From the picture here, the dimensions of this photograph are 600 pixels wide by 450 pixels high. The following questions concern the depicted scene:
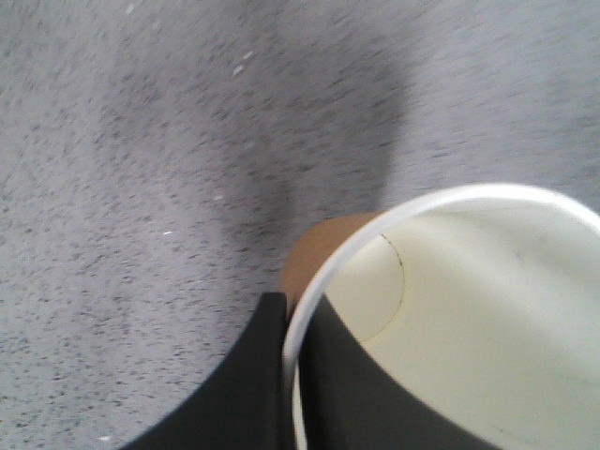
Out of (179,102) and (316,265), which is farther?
(179,102)

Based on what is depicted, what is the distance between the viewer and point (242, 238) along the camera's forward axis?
0.27 m

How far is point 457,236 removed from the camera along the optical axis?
160 millimetres

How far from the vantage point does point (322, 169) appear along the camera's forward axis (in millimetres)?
274

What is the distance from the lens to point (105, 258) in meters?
0.26

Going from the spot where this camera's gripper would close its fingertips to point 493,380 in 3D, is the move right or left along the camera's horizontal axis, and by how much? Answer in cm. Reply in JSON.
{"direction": "right", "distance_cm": 6.1}

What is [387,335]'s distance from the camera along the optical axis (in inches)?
8.01

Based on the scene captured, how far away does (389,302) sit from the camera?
21.3cm

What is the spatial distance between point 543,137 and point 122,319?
0.27 metres

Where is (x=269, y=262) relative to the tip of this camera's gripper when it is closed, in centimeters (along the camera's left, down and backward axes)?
(1.2, 0.3, -14.8)

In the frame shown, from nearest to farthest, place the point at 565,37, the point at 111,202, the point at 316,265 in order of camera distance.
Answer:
the point at 316,265, the point at 111,202, the point at 565,37

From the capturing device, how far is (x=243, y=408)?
6.9 centimetres

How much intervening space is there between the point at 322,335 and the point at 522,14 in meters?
0.28

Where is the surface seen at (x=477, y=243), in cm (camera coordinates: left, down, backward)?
(-6.0, 1.2, -14.9)

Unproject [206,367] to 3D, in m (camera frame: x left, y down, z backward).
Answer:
(0.047, 0.091, -0.262)

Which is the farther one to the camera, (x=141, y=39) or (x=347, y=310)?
(x=141, y=39)

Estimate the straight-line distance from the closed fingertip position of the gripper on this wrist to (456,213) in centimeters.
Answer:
5.8

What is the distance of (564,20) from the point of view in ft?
0.95

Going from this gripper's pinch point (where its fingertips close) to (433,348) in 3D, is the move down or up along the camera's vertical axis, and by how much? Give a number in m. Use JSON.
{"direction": "down", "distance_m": 0.022}

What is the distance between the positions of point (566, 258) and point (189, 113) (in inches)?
8.31

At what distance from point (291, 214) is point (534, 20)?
0.19 meters

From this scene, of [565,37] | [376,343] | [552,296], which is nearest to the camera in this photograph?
[552,296]

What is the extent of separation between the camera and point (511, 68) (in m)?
0.29

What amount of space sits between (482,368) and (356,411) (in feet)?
0.32

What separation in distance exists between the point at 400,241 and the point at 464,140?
10.9cm

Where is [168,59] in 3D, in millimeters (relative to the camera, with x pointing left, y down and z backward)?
(71, -86, -272)
